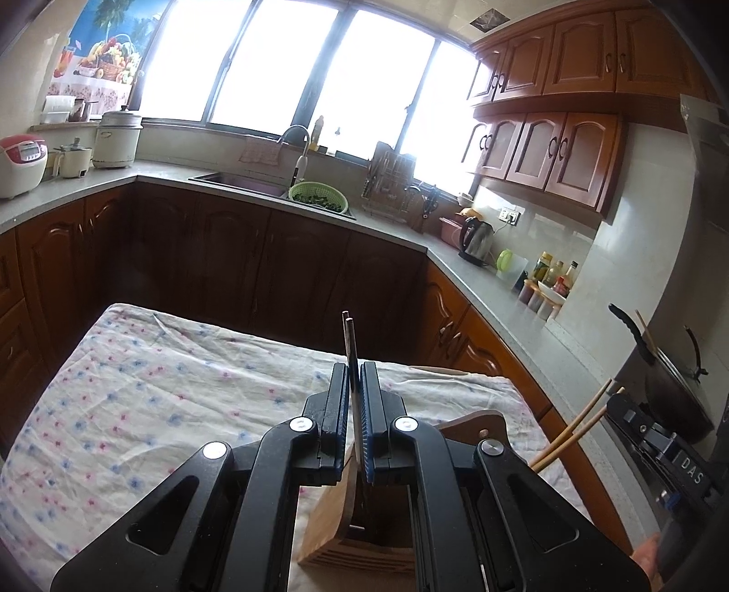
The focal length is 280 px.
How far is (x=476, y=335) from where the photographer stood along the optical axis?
81.0 centimetres

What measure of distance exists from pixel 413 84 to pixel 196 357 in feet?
6.724

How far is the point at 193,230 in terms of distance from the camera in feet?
3.616

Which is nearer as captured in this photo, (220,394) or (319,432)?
(319,432)

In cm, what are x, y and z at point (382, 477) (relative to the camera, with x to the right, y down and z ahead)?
(0.9, 5.0, 6.7)

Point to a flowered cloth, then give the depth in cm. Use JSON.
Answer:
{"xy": [151, 396], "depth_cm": 25.0}

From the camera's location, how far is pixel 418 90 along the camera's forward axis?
151.0 centimetres

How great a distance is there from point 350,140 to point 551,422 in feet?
6.008

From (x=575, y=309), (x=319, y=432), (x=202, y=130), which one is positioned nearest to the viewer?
(x=319, y=432)

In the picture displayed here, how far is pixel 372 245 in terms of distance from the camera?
122.5 cm

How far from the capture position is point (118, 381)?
241 mm

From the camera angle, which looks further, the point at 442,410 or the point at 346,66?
the point at 346,66

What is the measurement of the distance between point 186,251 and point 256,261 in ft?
1.165

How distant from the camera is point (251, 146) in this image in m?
1.433

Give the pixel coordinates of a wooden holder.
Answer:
[397,515]

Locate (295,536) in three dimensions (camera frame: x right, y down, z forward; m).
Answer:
(-0.050, 0.216, 0.184)

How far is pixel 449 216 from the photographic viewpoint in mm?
1709

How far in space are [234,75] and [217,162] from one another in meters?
0.692

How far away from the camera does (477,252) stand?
1.340 m
